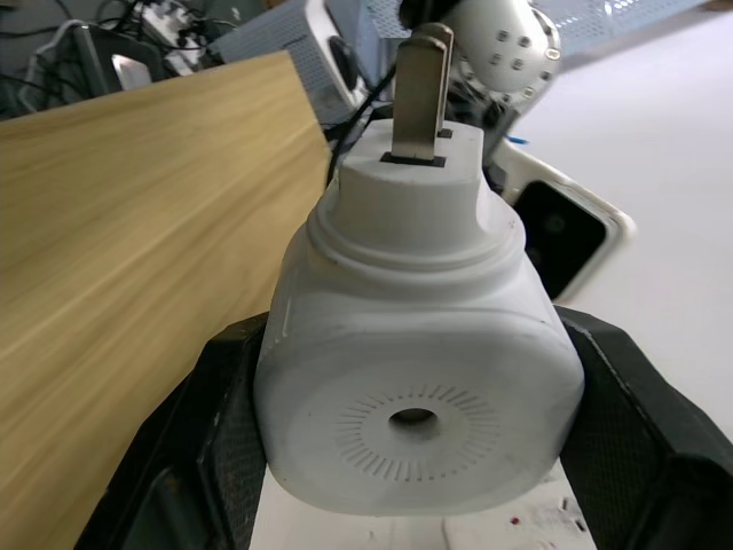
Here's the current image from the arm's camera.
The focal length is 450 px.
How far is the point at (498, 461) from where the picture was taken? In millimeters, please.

It's about 83 mm away.

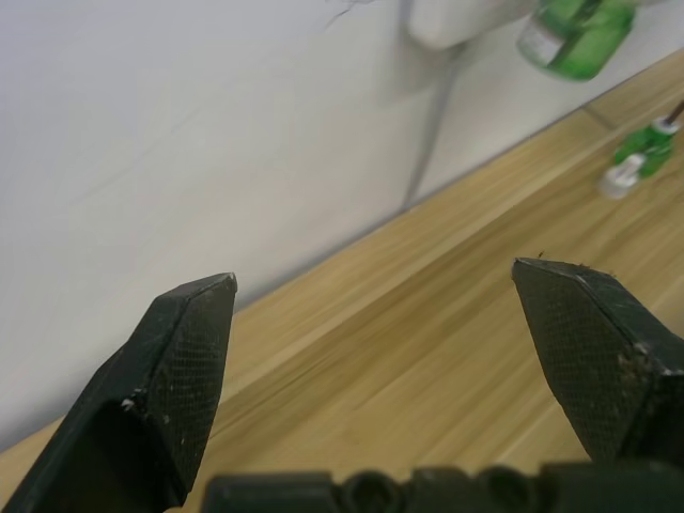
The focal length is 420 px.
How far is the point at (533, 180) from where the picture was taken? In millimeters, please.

It's about 454 mm away.

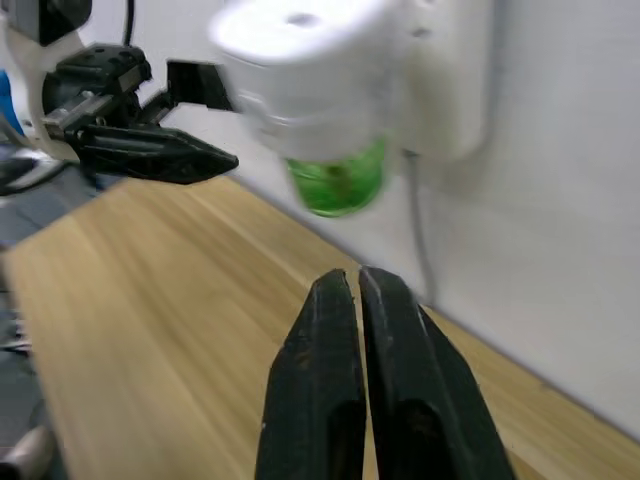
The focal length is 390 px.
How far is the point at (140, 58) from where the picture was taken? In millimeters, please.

It's about 211 mm away.

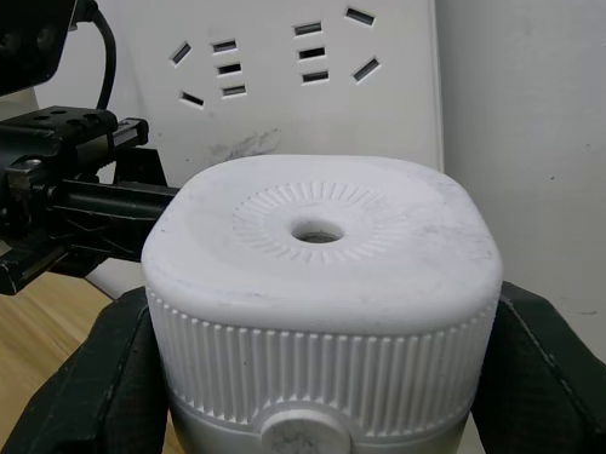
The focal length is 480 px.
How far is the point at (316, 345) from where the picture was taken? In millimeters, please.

It's about 62 mm away.

